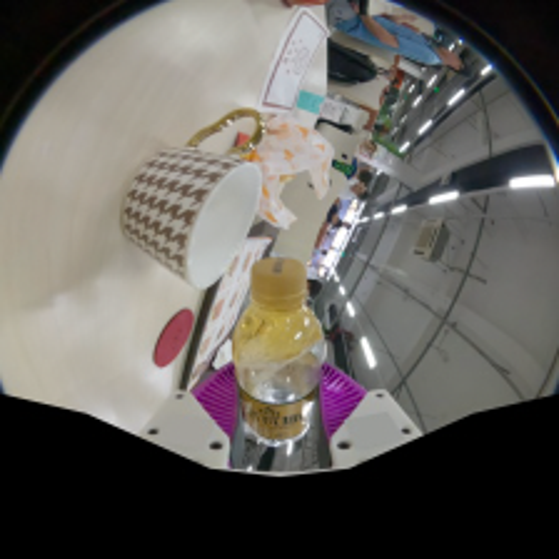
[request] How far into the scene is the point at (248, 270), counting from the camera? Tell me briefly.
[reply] About 47 centimetres.
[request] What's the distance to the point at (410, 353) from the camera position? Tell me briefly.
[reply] 362 centimetres, roughly.
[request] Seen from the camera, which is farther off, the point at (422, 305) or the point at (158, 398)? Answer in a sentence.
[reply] It's the point at (422, 305).
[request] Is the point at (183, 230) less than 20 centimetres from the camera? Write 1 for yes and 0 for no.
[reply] 1
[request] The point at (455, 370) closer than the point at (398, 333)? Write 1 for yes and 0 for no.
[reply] 1
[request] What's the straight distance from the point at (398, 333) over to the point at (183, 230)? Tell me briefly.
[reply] ~513 centimetres
